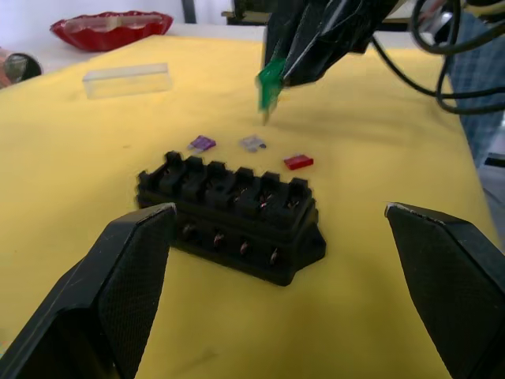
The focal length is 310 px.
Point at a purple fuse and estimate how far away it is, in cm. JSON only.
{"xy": [202, 144], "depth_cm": 24.8}
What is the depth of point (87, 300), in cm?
5.6
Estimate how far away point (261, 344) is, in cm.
11.3
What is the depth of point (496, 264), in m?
0.062
